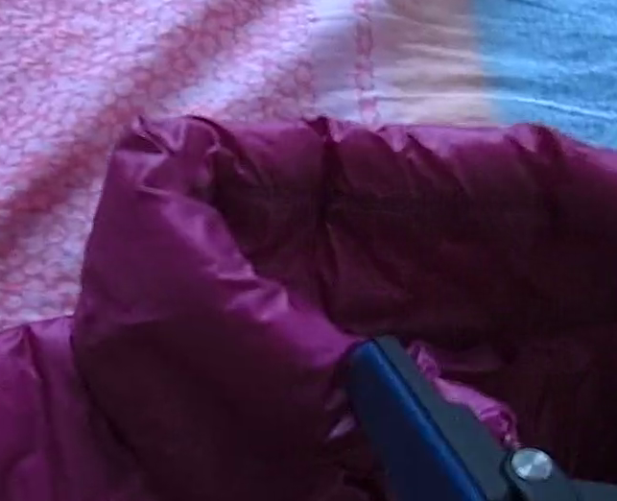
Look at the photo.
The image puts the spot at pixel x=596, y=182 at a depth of 5.2 inches.
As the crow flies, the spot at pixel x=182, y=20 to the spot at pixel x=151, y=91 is 1.2 inches.
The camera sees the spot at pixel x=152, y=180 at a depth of 4.7 inches.
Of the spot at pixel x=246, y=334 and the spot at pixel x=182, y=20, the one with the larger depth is the spot at pixel x=182, y=20.
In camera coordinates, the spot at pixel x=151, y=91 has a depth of 6.7 inches.
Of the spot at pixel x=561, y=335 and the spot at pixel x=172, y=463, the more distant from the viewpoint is the spot at pixel x=561, y=335.
